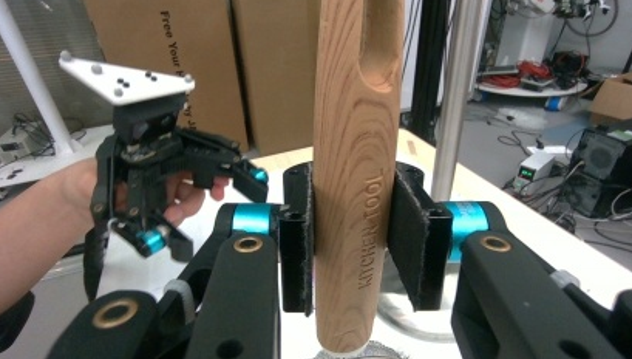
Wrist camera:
what is distance of the spot at pixel <433, 317> to the camera
roughly 0.3 metres
Give an estimate of the distance between the spot at pixel <346, 265> and the spot at pixel <536, 130>.
roughly 2.6 metres
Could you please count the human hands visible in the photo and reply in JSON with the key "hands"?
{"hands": 1}
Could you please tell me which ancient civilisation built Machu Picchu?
The Inca civilisation
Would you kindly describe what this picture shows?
A black gripper holds an engraved wooden object upright over a light tabletop, while a person's hand holds a similar black device on the left, with cardboard and lab equipment in the background.
How far is it from the handle @ <356, 147> over to the spot at pixel <433, 317>?
roughly 0.3 metres
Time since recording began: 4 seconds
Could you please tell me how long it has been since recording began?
4 seconds
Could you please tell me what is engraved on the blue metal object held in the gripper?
It's wooden, not blue metal; it reads "KITCHEN TOOL".
Give me the range from the camera to the spot at pixel <575, 143>.
roughly 2.1 metres
